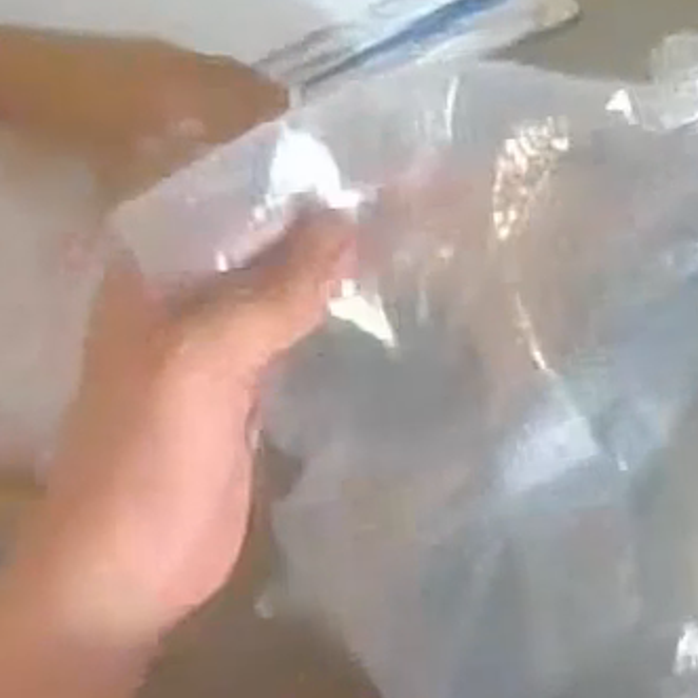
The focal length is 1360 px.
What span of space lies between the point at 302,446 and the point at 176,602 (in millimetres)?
70

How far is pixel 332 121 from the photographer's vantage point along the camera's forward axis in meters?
0.393

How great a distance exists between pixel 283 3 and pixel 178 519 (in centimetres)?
27.0

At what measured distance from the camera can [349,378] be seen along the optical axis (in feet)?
1.399

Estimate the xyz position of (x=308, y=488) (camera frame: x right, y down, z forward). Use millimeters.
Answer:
(-12, 44, 449)

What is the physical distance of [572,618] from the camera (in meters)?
0.434

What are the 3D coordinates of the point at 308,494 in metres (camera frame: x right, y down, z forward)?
(-0.012, 0.046, 0.449)

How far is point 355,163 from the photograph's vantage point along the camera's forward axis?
1.302 ft

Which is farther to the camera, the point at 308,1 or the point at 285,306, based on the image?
the point at 308,1

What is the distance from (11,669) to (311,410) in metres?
0.115

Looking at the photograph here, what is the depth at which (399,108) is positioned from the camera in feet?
1.302

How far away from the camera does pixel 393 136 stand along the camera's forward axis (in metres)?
0.398

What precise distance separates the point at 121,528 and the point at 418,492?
0.333 ft

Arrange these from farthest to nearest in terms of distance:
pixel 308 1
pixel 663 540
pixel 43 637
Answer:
pixel 308 1, pixel 663 540, pixel 43 637

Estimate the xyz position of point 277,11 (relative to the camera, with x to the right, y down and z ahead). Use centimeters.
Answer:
(-3.0, -14.2, 57.0)

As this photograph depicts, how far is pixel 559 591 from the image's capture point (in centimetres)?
43.3

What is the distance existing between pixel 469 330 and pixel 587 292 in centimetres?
3.8

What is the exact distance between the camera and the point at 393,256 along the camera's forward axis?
40.7 centimetres

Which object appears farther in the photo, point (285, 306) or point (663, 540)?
point (663, 540)

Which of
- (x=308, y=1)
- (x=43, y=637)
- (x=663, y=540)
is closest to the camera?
(x=43, y=637)

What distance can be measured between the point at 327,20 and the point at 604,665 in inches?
11.34

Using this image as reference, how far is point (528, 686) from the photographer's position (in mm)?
441
